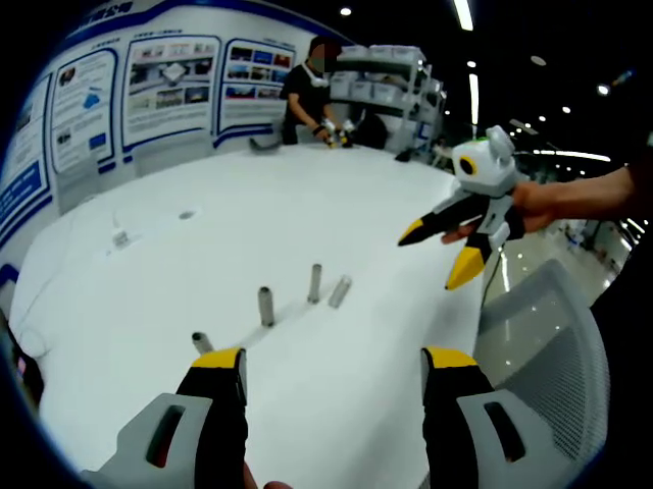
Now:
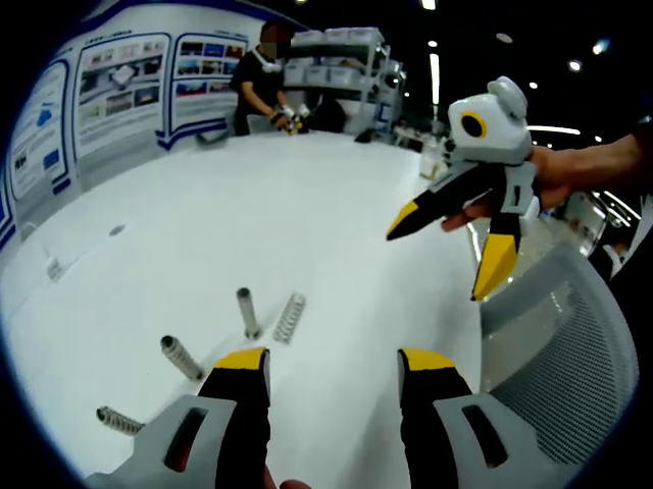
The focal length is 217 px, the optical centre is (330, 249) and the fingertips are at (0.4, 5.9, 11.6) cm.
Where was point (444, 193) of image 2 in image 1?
[444, 214]
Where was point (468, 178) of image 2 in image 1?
[463, 205]
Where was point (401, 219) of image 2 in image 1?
[410, 232]
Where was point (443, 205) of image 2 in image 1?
[442, 223]
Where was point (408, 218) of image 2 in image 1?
[415, 231]
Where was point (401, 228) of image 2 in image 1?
[409, 238]
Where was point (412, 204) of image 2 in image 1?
[419, 221]
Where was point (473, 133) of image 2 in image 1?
[468, 172]
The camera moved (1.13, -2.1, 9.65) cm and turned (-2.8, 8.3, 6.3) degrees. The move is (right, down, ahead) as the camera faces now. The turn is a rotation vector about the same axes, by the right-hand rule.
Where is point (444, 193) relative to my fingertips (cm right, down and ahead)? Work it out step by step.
In image 1: (444, 214)
Lens distortion: too large to triangulate
Depth ≈ 19.2 cm
Right of the camera ≈ 11.5 cm
Down from the camera ≈ -5.7 cm
From the fingertips = (right, down, depth) - fingertips = (11.5, -5.7, 19.2) - (0.4, 5.9, 11.6) = (11.1, -11.6, 7.6) cm
Between the fingers? no
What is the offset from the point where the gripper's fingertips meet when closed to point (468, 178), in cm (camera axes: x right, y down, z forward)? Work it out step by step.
In image 1: (463, 205)
Lens distortion: too large to triangulate
Depth ≈ 17.6 cm
Right of the camera ≈ 13.8 cm
Down from the camera ≈ -7.1 cm
From the fingertips = (right, down, depth) - fingertips = (13.8, -7.1, 17.6) - (0.4, 5.9, 11.6) = (13.4, -13.0, 6.0) cm
Between the fingers? no
